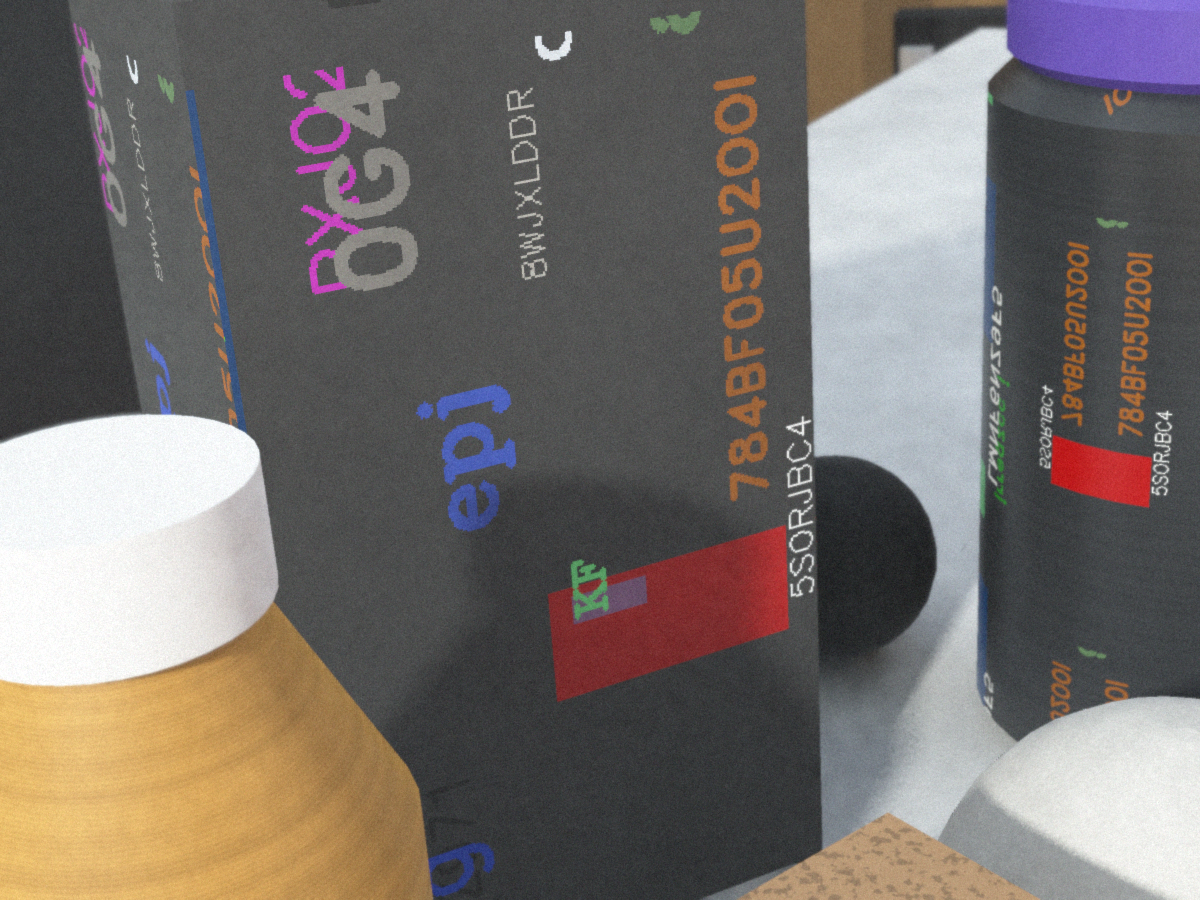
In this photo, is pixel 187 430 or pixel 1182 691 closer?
pixel 187 430

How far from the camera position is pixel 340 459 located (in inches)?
9.88

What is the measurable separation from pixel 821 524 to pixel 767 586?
0.227 ft

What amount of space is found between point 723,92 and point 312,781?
132 millimetres

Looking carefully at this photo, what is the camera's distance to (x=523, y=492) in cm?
26.6

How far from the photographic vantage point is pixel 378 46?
0.234 m

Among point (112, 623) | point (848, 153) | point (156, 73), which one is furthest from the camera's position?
point (848, 153)

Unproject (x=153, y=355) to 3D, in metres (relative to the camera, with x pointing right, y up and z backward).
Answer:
(-0.071, 0.015, -0.286)

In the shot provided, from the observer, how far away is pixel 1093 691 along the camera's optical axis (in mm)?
319

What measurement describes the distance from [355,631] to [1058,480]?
12.6 cm

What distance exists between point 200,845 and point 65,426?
0.045 metres

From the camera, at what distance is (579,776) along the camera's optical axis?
28.8cm

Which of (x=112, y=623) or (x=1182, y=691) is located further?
(x=1182, y=691)

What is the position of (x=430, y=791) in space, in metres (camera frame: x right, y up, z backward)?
(-0.026, -0.052, -0.276)

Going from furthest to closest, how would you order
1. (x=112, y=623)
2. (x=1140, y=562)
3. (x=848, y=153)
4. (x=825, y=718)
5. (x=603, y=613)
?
(x=848, y=153), (x=825, y=718), (x=1140, y=562), (x=603, y=613), (x=112, y=623)

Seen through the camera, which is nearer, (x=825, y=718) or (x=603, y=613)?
(x=603, y=613)

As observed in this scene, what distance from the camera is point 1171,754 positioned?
224 mm

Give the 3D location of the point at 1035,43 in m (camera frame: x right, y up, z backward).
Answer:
(0.071, 0.066, -0.293)

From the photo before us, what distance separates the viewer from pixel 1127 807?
0.220 meters

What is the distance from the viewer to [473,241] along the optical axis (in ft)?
0.818

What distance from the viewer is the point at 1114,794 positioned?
22.2 cm

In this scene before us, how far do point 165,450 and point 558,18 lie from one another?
0.334ft
